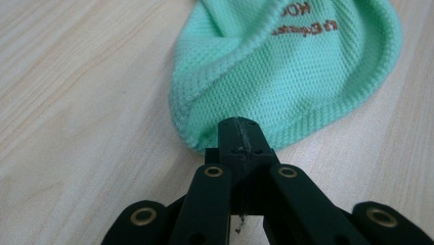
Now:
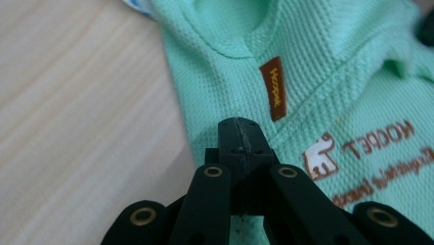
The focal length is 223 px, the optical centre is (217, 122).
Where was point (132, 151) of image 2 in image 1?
[65, 18]
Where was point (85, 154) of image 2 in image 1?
[20, 19]
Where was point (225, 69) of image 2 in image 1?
out of view
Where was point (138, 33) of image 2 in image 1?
out of view
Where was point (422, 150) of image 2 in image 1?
[315, 22]
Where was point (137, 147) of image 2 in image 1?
[69, 15]
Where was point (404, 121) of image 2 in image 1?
[303, 2]
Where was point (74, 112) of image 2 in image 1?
out of view
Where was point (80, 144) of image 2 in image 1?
[15, 11]
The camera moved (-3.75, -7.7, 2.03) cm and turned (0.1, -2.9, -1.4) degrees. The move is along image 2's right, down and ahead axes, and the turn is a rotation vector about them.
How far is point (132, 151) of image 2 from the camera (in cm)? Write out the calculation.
Match in image 1: (65, 18)
Lens distortion: small
Without the rotation = (65, 18) rotated by (-0.1, 2.9, 1.4) degrees = (84, 18)
Parallax in y = 18 − 151 = -133 px
Pixels from centre = 18 − 122 = -104 px
Depth = (focal length × move down − pixels from centre × move ahead) / parallax = (223 × (-7.7) − (-104) × 2.03) / (-133) = (-1717.1 − (-211.12)) / (-133) = -1505.98 / (-133) = 11.3 cm
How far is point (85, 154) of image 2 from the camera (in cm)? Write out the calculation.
Match in image 1: (20, 19)
Lens distortion: small
Without the rotation = (20, 19) rotated by (-0.1, 2.9, 1.4) degrees = (42, 19)
Parallax in y = 19 − 154 = -135 px
Pixels from centre = 19 − 122 = -103 px
Depth = (focal length × move down − pixels from centre × move ahead) / parallax = (223 × (-7.7) − (-103) × 2.03) / (-135) = (-1717.1 − (-209.09)) / (-135) = -1508.01 / (-135) = 11.2 cm
